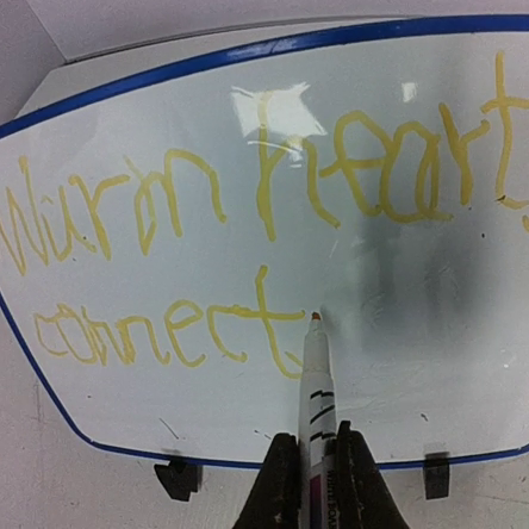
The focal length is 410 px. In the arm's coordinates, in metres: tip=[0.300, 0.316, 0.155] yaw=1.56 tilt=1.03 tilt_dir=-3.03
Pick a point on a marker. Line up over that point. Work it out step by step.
Marker: at (315, 387)
Spot straight below the gripper: (367, 458)
Offset right in the image ≈ -0.004 m
Offset up in the image ≈ 0.017 m
Image right, in the arm's axes = (cos(yaw), sin(yaw)) = (cos(1.56), sin(1.56)) = (0.011, 1.000)
Image up, in the arm's axes = (-sin(yaw), cos(yaw)) = (-1.000, 0.011)
Move = offset right · image right + offset up · image up = -0.004 · (0.011, 1.000) + 0.017 · (-1.000, 0.011) = (-0.017, -0.004) m
New position = tip + move = (0.300, 0.316) + (-0.017, -0.004) = (0.283, 0.312) m
Distance to move = √((-0.017)² + (-0.004)²) = 0.017 m
Lined up before moving (within 0.02 m)? 0.017 < 0.02, so yes
